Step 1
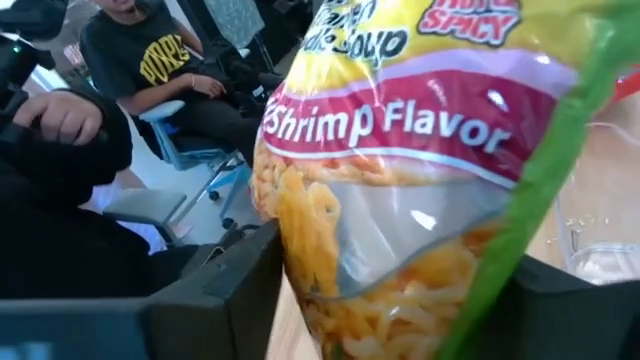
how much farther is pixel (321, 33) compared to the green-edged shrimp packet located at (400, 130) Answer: The offset in depth of pixel (321, 33) relative to the green-edged shrimp packet located at (400, 130) is 2.7 centimeters.
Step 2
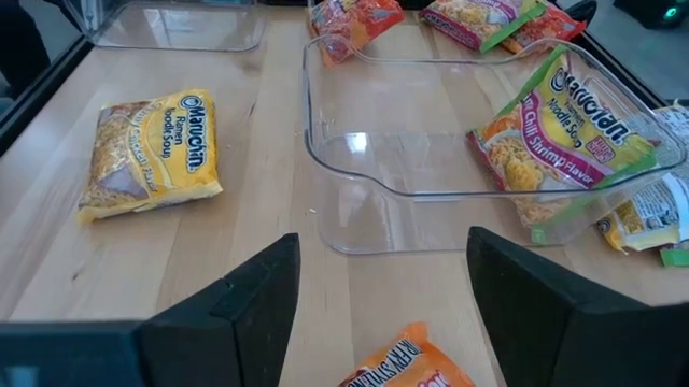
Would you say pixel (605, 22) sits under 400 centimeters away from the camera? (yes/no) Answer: yes
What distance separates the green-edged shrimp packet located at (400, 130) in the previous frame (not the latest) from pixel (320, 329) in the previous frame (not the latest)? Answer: A straight line from the green-edged shrimp packet located at (400, 130) in the previous frame (not the latest) to pixel (320, 329) in the previous frame (not the latest) would be 5.7 centimeters long.
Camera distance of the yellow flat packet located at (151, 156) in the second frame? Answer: The camera is separated from the yellow flat packet located at (151, 156) in the second frame by 28.9 centimeters.
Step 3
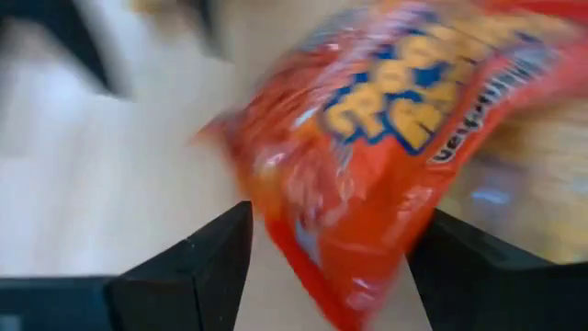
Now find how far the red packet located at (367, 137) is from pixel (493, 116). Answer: Between pixel (493, 116) and the red packet located at (367, 137), the distance is 4.0 centimeters.
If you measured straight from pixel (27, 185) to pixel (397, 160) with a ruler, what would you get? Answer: The direct distance between pixel (27, 185) and pixel (397, 160) works out to 21.0 centimeters.
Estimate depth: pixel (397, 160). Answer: The camera sees pixel (397, 160) at a depth of 8.8 centimeters.
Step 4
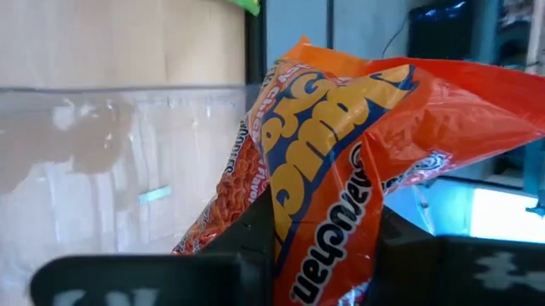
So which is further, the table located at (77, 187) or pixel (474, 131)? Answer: Comparing pixel (474, 131) and the table located at (77, 187), the more distant object is the table located at (77, 187).
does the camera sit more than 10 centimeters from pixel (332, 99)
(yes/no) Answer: no
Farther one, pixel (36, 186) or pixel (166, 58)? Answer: Between pixel (36, 186) and pixel (166, 58), the greater distance from the camera belongs to pixel (166, 58).
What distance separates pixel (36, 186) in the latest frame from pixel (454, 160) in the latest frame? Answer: Between pixel (36, 186) in the latest frame and pixel (454, 160) in the latest frame, the distance is 27.2 centimeters.
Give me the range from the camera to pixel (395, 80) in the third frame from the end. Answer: Relative to the camera, pixel (395, 80) in the third frame from the end sits at a depth of 45.6 centimeters.
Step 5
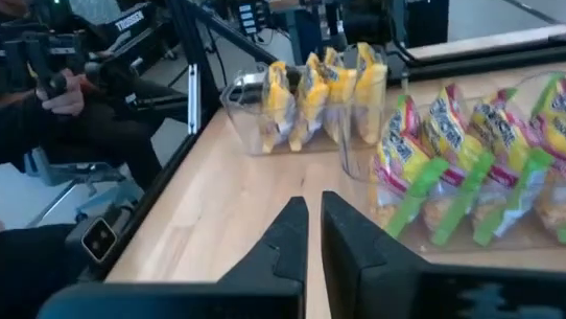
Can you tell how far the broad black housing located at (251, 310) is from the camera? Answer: The broad black housing located at (251, 310) appears at a camera distance of 3.6 centimeters.
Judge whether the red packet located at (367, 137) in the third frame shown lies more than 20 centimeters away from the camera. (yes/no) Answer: no
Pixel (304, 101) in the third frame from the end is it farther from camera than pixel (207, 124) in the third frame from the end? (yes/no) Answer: no
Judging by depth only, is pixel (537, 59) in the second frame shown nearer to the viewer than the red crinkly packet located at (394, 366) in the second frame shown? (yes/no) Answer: no
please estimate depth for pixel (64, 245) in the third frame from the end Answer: The z-distance from the camera to pixel (64, 245) in the third frame from the end is 15.8 centimeters.
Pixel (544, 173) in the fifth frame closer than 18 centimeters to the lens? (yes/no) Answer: no
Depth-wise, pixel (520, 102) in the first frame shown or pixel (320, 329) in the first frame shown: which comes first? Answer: Of pixel (520, 102) in the first frame shown and pixel (320, 329) in the first frame shown, the shallower in depth is pixel (520, 102) in the first frame shown.
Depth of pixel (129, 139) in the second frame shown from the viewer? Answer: The image puts pixel (129, 139) in the second frame shown at a depth of 29.8 centimeters.
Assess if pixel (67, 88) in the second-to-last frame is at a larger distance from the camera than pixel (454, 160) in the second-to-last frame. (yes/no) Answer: yes
